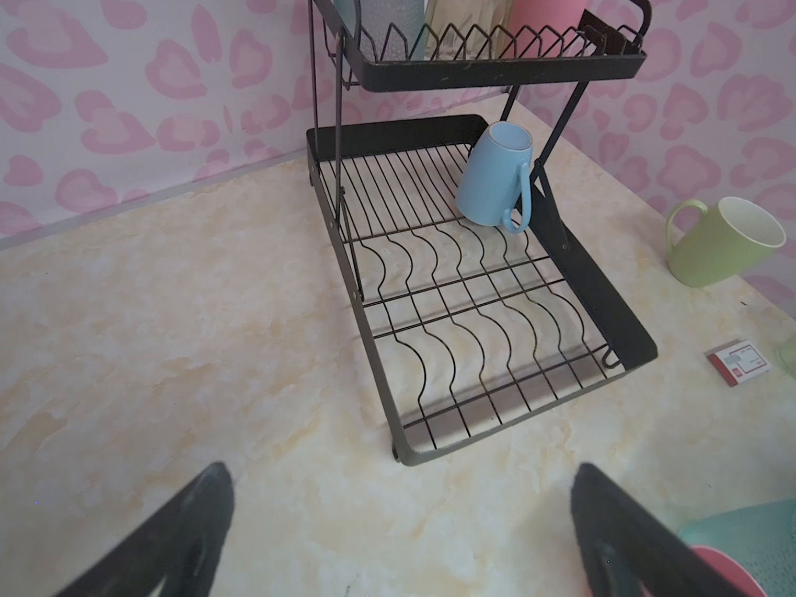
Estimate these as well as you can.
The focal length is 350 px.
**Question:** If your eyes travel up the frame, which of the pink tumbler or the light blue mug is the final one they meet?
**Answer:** The pink tumbler

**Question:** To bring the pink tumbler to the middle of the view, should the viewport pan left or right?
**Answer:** Right

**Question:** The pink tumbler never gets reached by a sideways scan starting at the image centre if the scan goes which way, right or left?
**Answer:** Left

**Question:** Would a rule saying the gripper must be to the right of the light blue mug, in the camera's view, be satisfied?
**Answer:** No

